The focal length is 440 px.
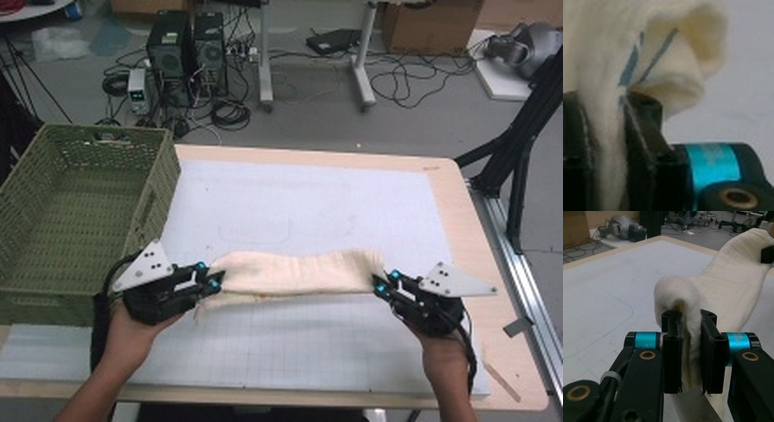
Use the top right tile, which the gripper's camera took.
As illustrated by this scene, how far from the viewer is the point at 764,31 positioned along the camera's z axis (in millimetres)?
375

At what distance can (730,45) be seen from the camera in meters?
0.35

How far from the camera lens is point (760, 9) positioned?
1.330ft

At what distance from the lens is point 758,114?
290mm

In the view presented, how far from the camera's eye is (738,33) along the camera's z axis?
366 mm
